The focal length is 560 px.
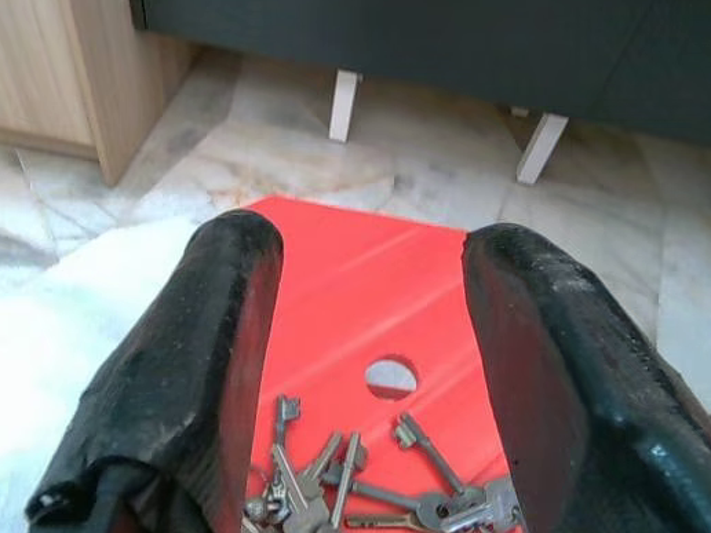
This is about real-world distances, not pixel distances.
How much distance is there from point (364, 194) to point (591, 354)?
0.970 m

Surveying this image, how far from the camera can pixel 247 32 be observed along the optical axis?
2.844 feet

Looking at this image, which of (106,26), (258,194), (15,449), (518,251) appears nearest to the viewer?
(518,251)

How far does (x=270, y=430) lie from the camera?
279 mm

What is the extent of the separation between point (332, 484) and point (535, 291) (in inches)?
8.59

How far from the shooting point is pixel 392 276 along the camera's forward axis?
1.161 ft

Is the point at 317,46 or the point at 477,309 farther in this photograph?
the point at 317,46

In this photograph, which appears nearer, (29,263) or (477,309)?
(477,309)

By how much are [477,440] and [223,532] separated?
0.243 metres

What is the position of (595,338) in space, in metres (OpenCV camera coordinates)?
(0.027, 0.008, 0.064)

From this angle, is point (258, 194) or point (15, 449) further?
point (258, 194)

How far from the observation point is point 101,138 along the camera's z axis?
33.78 inches

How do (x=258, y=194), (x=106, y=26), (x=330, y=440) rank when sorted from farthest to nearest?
(x=258, y=194)
(x=106, y=26)
(x=330, y=440)

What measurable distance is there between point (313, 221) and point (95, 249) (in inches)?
24.14

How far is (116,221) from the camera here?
895 millimetres

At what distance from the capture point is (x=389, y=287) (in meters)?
0.348

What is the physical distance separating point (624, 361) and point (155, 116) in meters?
1.095

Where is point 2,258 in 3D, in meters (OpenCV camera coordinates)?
(-0.534, -0.013, 0.822)

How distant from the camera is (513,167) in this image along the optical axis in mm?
1135

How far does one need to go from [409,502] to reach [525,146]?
105.1cm

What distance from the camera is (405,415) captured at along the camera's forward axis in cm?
28.6

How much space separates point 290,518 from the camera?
0.797 feet

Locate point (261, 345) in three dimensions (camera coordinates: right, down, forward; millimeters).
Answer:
(-14, 12, 83)
